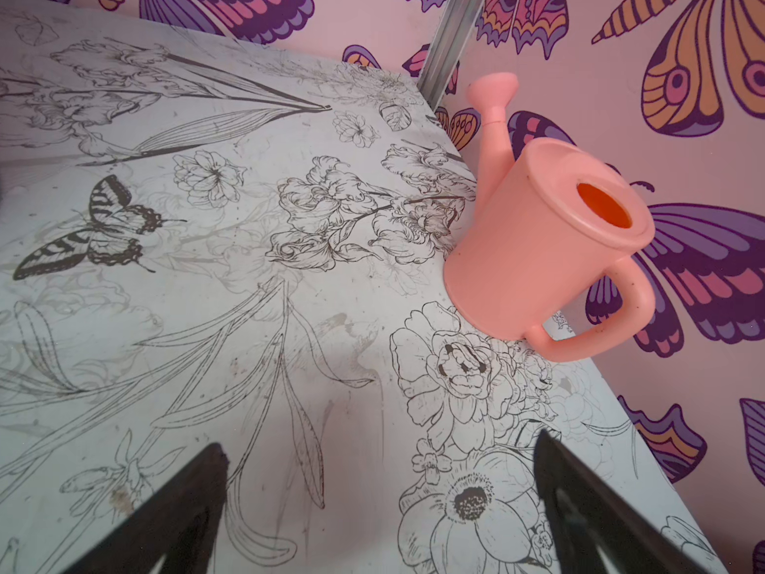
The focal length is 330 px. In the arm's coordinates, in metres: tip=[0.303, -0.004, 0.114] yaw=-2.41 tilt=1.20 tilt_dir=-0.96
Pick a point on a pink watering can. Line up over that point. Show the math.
Pink watering can: at (547, 240)
Where the gripper would land: (326, 517)
Gap right in the picture ~ 0.107 m
Gap up in the picture ~ 0.125 m
Picture right, in the arm's axes = (cos(yaw), sin(yaw)) = (cos(-2.41), sin(-2.41)) = (-0.744, -0.668)
Picture up, in the arm's axes = (-sin(yaw), cos(yaw)) = (0.668, -0.744)
Move = gap right * picture right + gap up * picture up = 0.107 * (-0.744, -0.668) + 0.125 * (0.668, -0.744) = (0.004, -0.164) m
Target = tip + move = (0.303, -0.004) + (0.004, -0.164) = (0.307, -0.168) m
Length of the move = sqrt(0.004**2 + (-0.164)**2) = 0.164 m
Lined up before moving (within 0.02 m)? 0.164 >= 0.02, so no
